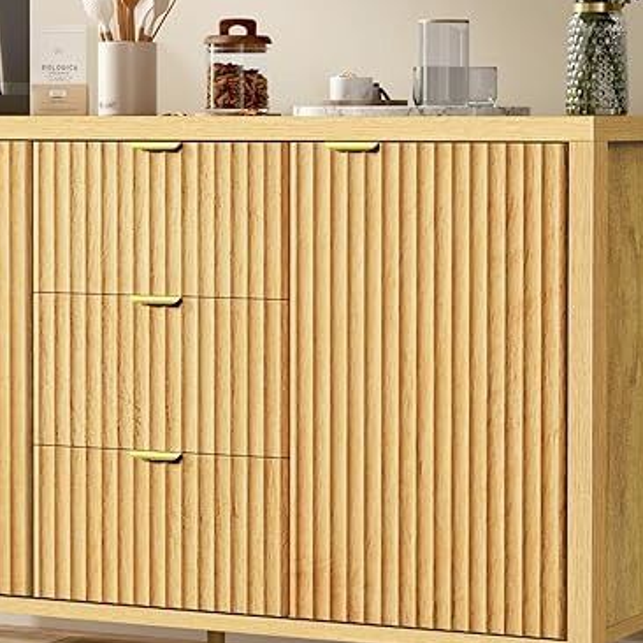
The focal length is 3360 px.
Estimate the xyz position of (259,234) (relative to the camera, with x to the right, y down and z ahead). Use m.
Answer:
(-0.10, -0.14, 5.34)

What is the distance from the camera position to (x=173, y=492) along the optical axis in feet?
17.9

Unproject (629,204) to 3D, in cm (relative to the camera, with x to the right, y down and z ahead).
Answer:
(49, -18, 531)

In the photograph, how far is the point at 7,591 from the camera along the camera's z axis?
5.67 m

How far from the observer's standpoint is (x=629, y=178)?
5292 millimetres

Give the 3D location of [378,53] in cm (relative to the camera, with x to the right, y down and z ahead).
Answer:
(10, -48, 602)

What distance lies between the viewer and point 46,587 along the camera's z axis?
18.5 ft

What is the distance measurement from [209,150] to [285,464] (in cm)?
52

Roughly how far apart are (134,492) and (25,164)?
1.90 ft

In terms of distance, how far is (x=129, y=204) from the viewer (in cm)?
547

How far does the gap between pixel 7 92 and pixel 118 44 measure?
318 millimetres

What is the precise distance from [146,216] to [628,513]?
910 millimetres

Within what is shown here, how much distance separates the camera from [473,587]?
5.20 metres

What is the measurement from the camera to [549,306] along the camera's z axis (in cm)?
508

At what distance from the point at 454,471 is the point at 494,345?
0.70 ft

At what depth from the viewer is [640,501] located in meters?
5.44

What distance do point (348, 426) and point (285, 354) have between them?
0.16 m

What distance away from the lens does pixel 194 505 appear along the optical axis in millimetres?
5448
